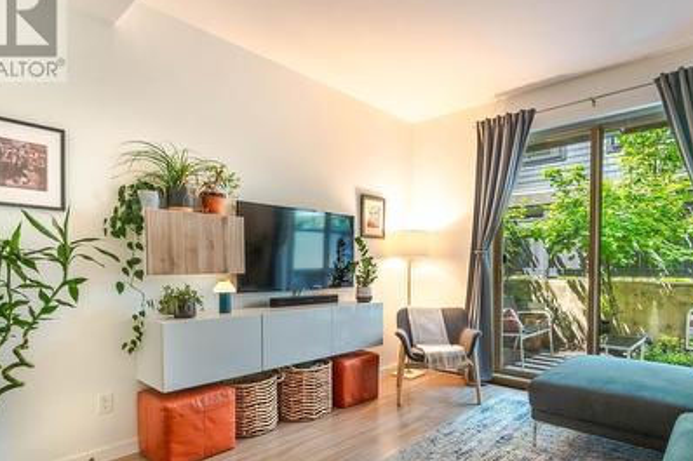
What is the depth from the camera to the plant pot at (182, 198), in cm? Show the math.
Edges: (165, 197), (195, 197)
Real size parallel to the image plane ≈ 18.4 cm
Size in the image = 195 − 165 = 30 px
Focal length ≈ 410 px
Distance from the camera = focal length × real size ÷ size in the image = 410 × 18.4 ÷ 30 = 251.5 cm
